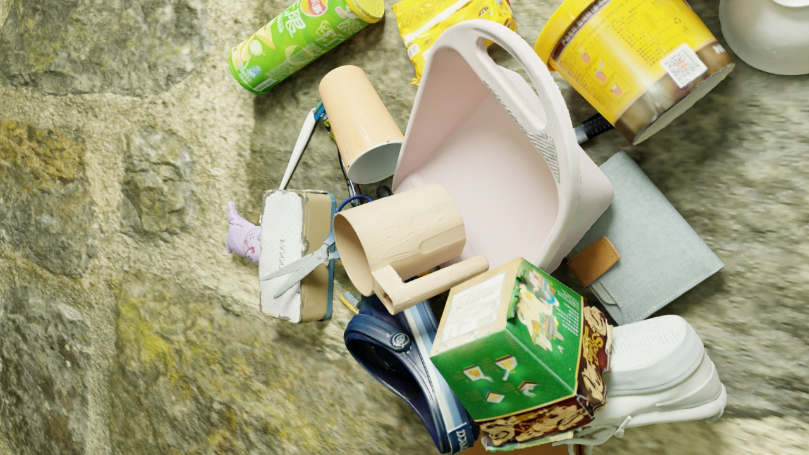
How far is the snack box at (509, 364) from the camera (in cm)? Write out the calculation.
Edges: (521, 258), (521, 443)
Actual size across the line of sight ≈ 15.0 cm
Size in the image = 443 − 258 = 185 px
Focal length ≈ 580 px
Distance = focal length × actual size / size in the image = 580 × 15.0 / 185 = 47.0 cm
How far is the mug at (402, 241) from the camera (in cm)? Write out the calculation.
Edges: (346, 271), (462, 217)
Actual size across the line of sight ≈ 12.1 cm
Size in the image = √((462 − 346)² + (271 − 217)²) = 128 px
Distance = focal length × actual size / size in the image = 580 × 12.1 / 128 = 54.8 cm
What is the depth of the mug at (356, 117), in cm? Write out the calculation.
Edges: (343, 65), (384, 179)
Actual size across the line of sight ≈ 13.9 cm
Size in the image = √((384 − 343)² + (179 − 65)²) = 121 px
Distance = focal length × actual size / size in the image = 580 × 13.9 / 121 = 66.6 cm
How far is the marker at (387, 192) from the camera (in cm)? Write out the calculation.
Edges: (380, 185), (424, 275)
Actual size across the line of sight ≈ 11.5 cm
Size in the image = √((424 − 380)² + (275 − 185)²) = 100 px
Distance = focal length × actual size / size in the image = 580 × 11.5 / 100 = 66.7 cm
